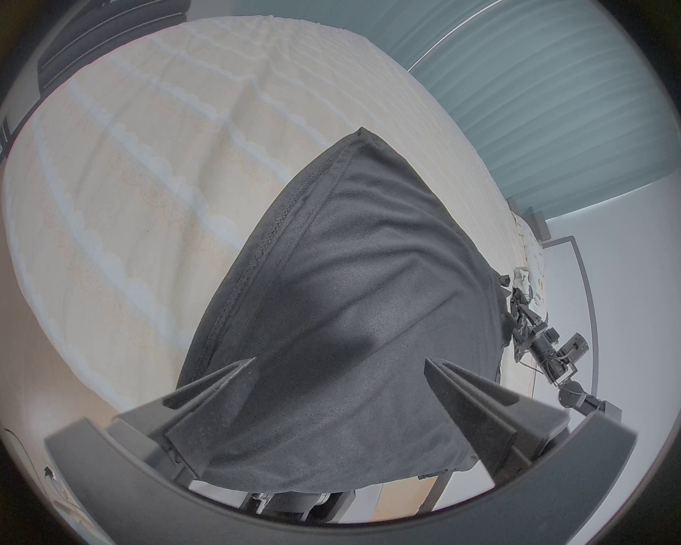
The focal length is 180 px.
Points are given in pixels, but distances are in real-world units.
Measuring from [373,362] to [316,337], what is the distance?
63mm

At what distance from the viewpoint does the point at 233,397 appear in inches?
2.69

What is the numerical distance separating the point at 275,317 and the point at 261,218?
77 millimetres

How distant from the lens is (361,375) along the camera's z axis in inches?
5.82

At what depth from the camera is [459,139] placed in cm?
62.3

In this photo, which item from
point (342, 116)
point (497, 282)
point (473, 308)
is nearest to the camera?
point (342, 116)

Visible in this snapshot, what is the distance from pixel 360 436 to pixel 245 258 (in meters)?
0.183

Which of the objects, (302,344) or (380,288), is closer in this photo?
(302,344)

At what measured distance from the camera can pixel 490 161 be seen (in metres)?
1.059

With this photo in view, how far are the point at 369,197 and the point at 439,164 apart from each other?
0.321 m

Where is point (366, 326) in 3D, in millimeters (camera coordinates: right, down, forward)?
(24, 48, 160)

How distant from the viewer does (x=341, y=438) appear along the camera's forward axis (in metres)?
0.126

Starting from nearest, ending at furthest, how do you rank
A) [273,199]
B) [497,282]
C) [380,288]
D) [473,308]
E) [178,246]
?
[178,246] < [273,199] < [380,288] < [473,308] < [497,282]

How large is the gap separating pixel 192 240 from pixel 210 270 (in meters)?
0.026

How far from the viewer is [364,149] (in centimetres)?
20.7

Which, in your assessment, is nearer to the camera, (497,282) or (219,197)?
(219,197)

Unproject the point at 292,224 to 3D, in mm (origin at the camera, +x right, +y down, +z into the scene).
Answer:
(-38, -40, 144)

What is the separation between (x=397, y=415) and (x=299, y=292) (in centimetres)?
16.4

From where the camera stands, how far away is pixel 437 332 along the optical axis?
21.3cm

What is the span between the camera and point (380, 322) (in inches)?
6.63

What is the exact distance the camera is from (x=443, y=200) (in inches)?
12.35

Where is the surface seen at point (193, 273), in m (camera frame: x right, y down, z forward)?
(-0.098, 0.000, 0.103)

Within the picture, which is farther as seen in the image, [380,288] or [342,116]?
[342,116]
